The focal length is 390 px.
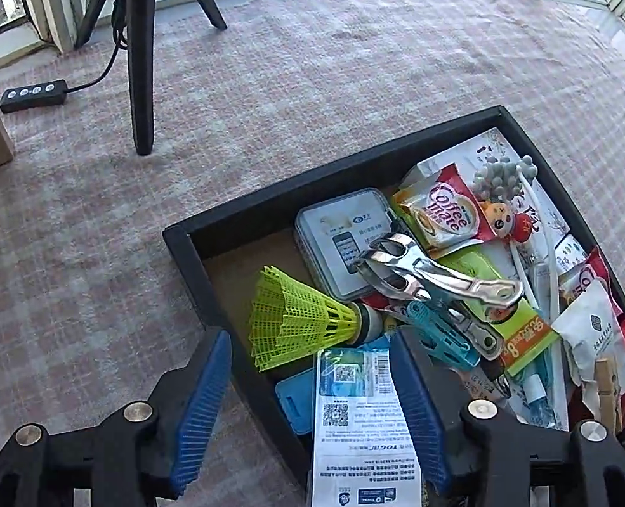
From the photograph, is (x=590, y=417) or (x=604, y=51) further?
(x=604, y=51)

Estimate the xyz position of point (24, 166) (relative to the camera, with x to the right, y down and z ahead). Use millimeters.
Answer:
(-229, -65, 242)

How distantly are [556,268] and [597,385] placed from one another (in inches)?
3.68

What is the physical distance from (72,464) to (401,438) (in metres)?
0.161

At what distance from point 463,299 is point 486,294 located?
0.051 ft

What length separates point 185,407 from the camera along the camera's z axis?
8.0 centimetres

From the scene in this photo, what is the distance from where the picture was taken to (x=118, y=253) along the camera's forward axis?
23.9 cm

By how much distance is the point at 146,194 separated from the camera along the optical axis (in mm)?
260

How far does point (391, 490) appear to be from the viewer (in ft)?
0.541

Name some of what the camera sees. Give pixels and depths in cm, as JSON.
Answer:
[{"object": "black tray", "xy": [254, 209], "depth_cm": 22.8}, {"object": "white QR-code card packet", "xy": [362, 437], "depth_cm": 18.3}, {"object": "yellow shuttlecock", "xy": [299, 320], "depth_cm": 20.0}, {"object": "black tripod", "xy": [140, 12], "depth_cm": 20.3}]

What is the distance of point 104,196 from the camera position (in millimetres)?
251

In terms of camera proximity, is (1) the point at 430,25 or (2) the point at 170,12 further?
(1) the point at 430,25

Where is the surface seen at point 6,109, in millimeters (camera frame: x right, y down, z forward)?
(-272, -123, 248)

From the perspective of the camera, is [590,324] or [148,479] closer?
[148,479]

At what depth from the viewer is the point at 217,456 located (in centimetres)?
21.1

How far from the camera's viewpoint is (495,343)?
21.2cm

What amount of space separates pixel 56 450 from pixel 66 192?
0.776 feet

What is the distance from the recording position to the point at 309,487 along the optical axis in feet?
0.556
